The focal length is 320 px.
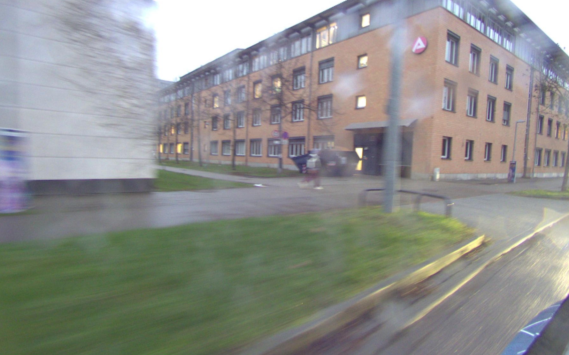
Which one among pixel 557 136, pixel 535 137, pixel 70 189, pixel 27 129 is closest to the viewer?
pixel 27 129

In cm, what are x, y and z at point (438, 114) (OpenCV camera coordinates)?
(1013, -399, 2117)

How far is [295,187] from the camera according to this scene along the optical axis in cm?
1303

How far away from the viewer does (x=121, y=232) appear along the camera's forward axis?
31.0 feet

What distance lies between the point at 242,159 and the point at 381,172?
63.0 ft

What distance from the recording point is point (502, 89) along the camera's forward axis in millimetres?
27760

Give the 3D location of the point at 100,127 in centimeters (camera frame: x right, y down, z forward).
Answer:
(-535, -140, 904)

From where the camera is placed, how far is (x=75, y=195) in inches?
333

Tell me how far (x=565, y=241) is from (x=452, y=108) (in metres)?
19.0

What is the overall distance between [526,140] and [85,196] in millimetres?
38471

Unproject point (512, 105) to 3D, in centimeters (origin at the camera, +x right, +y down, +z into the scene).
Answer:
(2111, -647, 2993)

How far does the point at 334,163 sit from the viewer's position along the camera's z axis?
2200cm

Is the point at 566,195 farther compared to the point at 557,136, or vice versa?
the point at 557,136

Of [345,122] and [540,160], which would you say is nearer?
[345,122]

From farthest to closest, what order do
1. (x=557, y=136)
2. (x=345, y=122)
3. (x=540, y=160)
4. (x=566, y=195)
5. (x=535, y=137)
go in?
(x=557, y=136) > (x=540, y=160) > (x=535, y=137) > (x=345, y=122) > (x=566, y=195)

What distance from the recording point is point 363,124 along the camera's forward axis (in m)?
24.5

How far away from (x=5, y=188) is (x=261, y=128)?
31.4 meters

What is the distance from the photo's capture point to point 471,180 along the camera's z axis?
75.1ft

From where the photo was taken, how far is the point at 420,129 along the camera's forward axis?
2181 centimetres

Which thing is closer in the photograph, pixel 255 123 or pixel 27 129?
pixel 27 129

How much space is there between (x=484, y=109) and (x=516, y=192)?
42.6 ft

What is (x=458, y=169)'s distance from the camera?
77.2ft

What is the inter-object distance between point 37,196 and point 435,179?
2130 cm
